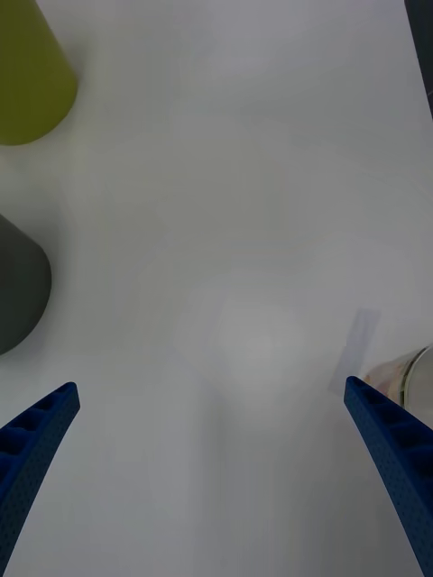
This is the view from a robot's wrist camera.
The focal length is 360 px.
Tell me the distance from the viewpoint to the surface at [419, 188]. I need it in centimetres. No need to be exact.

34 centimetres.

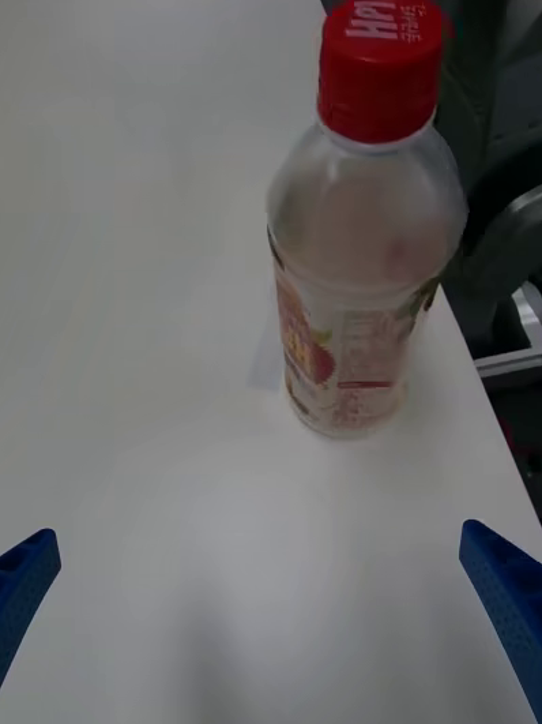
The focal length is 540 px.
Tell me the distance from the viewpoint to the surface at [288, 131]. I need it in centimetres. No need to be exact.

42 centimetres.

